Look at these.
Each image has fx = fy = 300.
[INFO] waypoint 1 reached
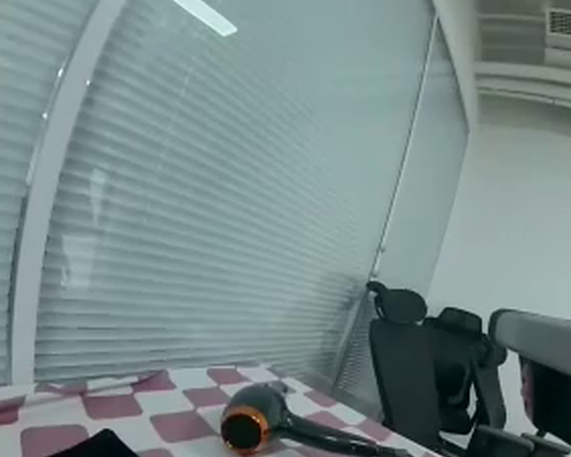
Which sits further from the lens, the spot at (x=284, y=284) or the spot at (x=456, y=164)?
the spot at (x=456, y=164)
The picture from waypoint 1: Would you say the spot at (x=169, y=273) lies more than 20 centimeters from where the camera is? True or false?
true
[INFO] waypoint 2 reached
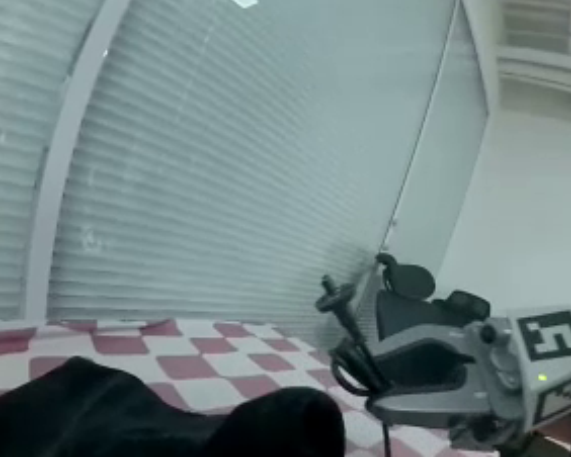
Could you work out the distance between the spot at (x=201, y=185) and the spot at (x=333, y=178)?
41.5 centimeters
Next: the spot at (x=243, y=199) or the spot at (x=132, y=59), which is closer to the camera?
the spot at (x=132, y=59)
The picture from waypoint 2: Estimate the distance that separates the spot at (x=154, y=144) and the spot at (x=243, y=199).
22.2 centimeters
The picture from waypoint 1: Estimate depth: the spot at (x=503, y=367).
162.6 centimeters
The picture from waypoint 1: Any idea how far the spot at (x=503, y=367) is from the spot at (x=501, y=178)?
130.4 centimeters
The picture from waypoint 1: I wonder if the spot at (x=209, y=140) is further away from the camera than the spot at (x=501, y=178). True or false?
false
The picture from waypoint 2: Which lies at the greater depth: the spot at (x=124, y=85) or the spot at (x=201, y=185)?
the spot at (x=201, y=185)
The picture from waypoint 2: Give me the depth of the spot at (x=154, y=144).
50.3 centimeters
